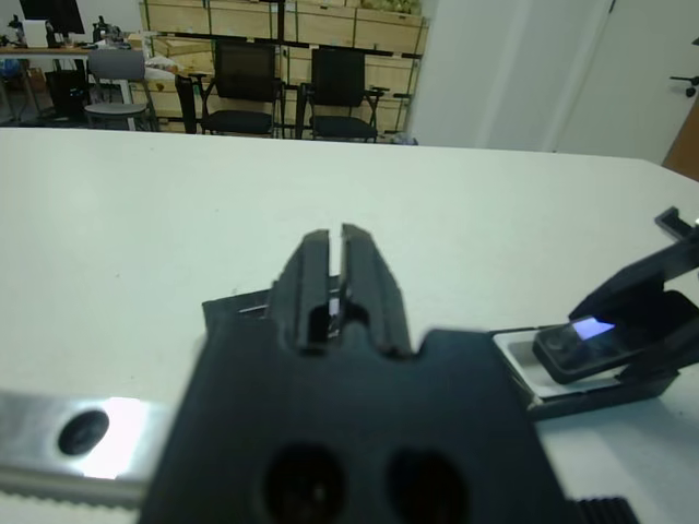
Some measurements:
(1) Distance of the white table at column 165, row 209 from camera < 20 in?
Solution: yep
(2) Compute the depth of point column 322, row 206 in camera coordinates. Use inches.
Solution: 15.1 in
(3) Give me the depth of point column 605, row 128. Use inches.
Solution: 85.1 in
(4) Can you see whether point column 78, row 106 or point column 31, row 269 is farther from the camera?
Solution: point column 78, row 106
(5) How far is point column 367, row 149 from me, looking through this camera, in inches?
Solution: 24.4 in
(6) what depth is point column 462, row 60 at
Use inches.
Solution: 95.4 in
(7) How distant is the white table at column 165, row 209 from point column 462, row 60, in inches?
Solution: 110.5 in
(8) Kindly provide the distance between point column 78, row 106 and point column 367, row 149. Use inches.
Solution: 156.2 in
